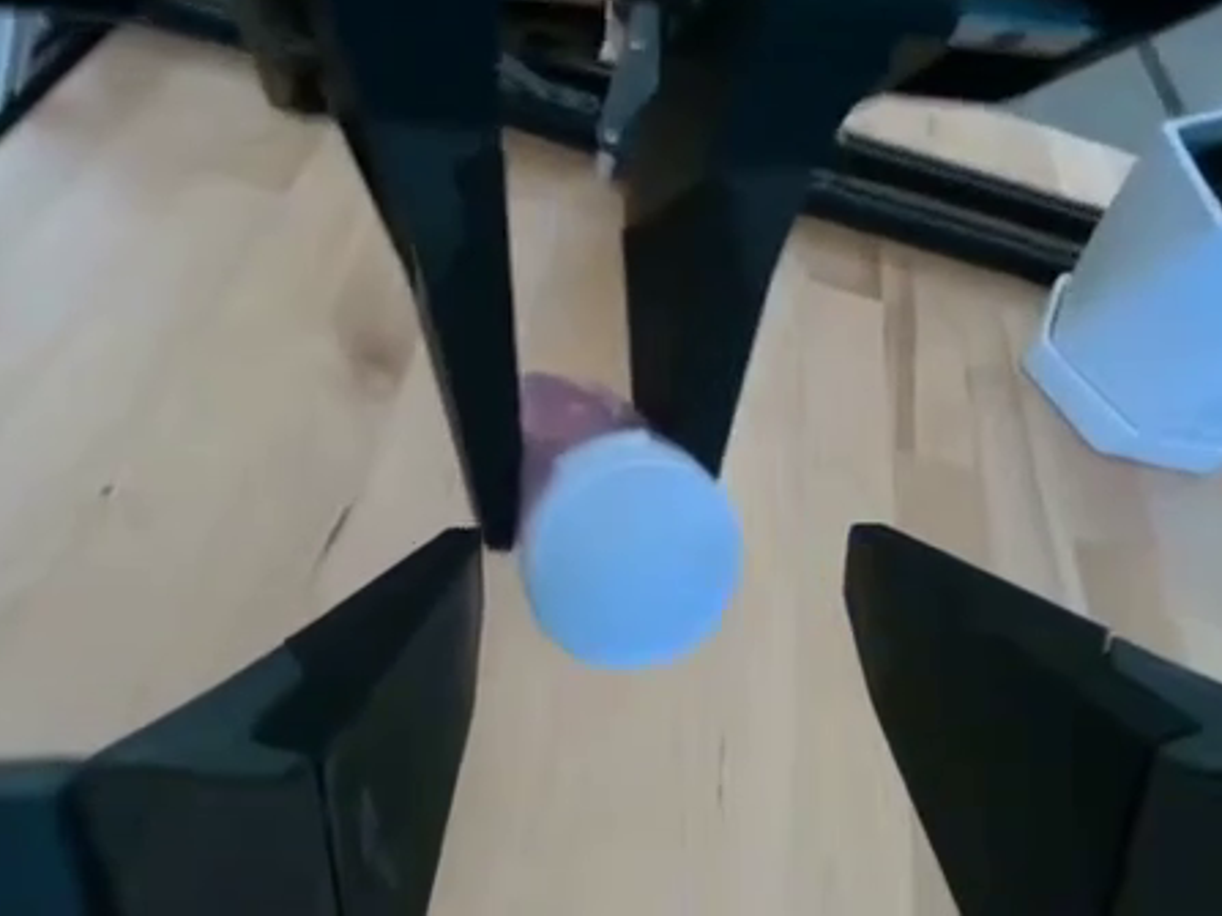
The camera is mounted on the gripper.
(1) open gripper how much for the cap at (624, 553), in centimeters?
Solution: Probably around 2.6 centimeters.
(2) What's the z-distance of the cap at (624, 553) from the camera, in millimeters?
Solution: Estimated at 102 millimeters.
